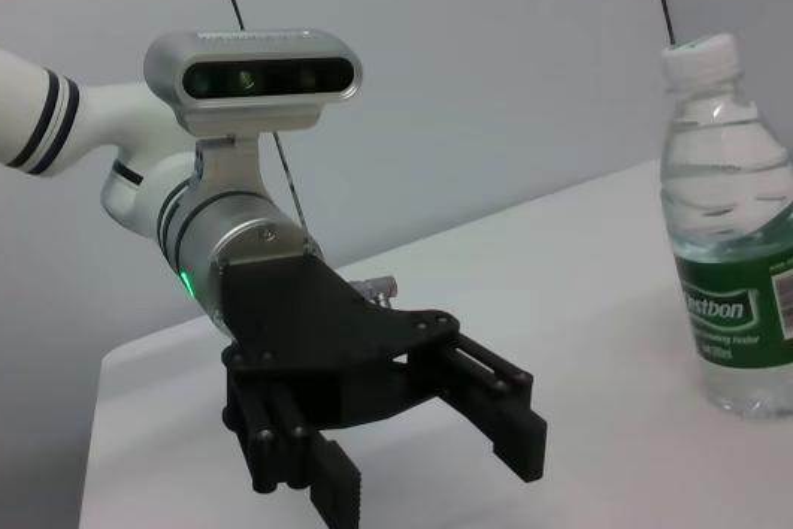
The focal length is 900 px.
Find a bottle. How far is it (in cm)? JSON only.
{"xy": [734, 245], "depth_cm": 40.7}
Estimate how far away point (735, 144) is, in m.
0.405
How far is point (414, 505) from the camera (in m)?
0.444
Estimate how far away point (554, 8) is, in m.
0.887
